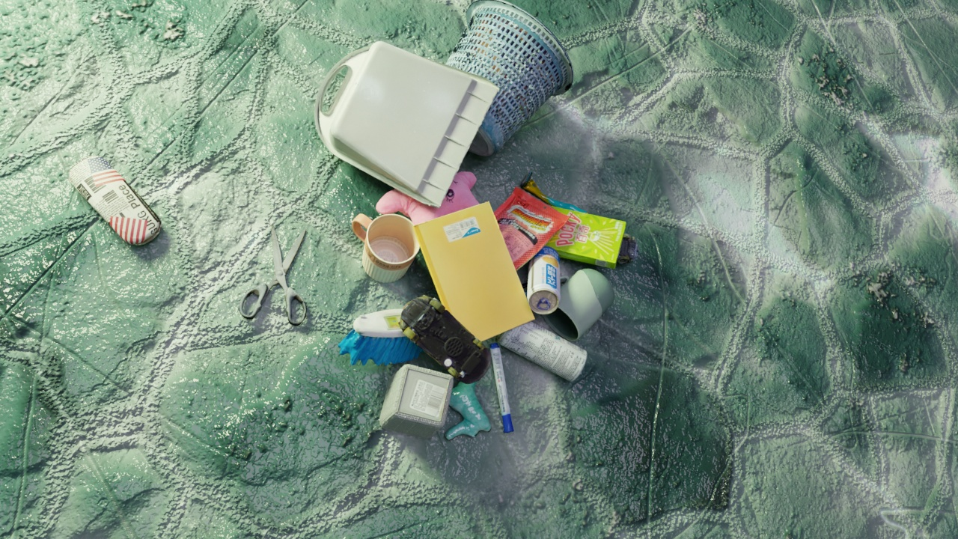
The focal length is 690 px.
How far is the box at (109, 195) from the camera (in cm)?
105.3
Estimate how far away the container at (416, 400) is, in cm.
102.8
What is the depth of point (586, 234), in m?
1.191
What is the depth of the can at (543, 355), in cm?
113.4
